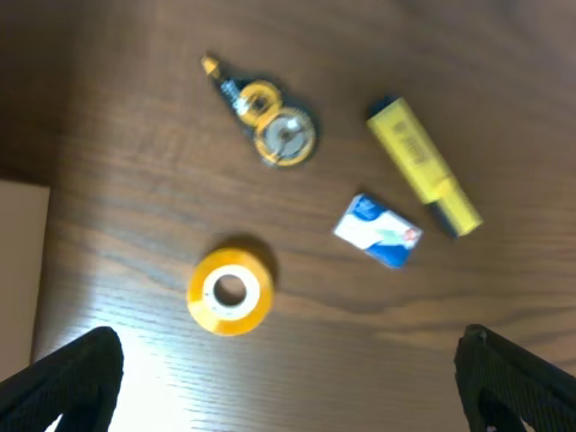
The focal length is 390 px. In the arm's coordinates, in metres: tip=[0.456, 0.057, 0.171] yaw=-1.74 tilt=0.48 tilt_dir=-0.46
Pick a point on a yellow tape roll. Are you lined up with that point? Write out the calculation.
Yellow tape roll: pixel (228, 292)
Where the gripper would land: (249, 274)
Offset right in the image ≈ -0.014 m
Offset up in the image ≈ -0.015 m
Image right, in the arm's axes = (cos(yaw), sin(yaw)) = (cos(-1.74), sin(-1.74)) = (-0.168, -0.986)
Image up, in the arm's axes = (-sin(yaw), cos(yaw)) = (0.986, -0.168)
Move = offset right * image right + offset up * image up = -0.014 * (-0.168, -0.986) + (-0.015) * (0.986, -0.168) = (-0.012, 0.016) m
Goal = tip + move = (0.456, 0.057) + (-0.012, 0.016) = (0.444, 0.073) m
Length of the move = sqrt((-0.012)^2 + 0.016^2) = 0.02000 m
Lined up (within 0.02 m)? 0.02000 >= 0.02, so no
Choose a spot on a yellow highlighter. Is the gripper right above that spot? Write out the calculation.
Yellow highlighter: pixel (421, 167)
Where the gripper would land: (249, 274)
Offset right in the image ≈ 0.120 m
Offset up in the image ≈ 0.073 m
Image right, in the arm's axes = (cos(yaw), sin(yaw)) = (cos(-1.74), sin(-1.74)) = (-0.168, -0.986)
Image up, in the arm's axes = (-sin(yaw), cos(yaw)) = (0.986, -0.168)
Move = offset right * image right + offset up * image up = 0.120 * (-0.168, -0.986) + 0.073 * (0.986, -0.168) = (0.052, -0.131) m
Goal = tip + move = (0.456, 0.057) + (0.052, -0.131) = (0.508, -0.074) m
Length of the move = sqrt(0.052^2 + (-0.131)^2) = 0.141 m
Lined up (within 0.02 m)? 0.141 >= 0.02, so no
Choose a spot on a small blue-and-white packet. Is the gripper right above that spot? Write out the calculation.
Small blue-and-white packet: pixel (379, 231)
Where the gripper would land: (249, 274)
Offset right in the image ≈ 0.088 m
Offset up in the image ≈ 0.028 m
Image right, in the arm's axes = (cos(yaw), sin(yaw)) = (cos(-1.74), sin(-1.74)) = (-0.168, -0.986)
Image up, in the arm's axes = (-sin(yaw), cos(yaw)) = (0.986, -0.168)
Move = offset right * image right + offset up * image up = 0.088 * (-0.168, -0.986) + 0.028 * (0.986, -0.168) = (0.013, -0.091) m
Goal = tip + move = (0.456, 0.057) + (0.013, -0.091) = (0.469, -0.034) m
Length of the move = sqrt(0.013^2 + (-0.091)^2) = 0.092 m
Lined up (within 0.02 m)? 0.092 >= 0.02, so no
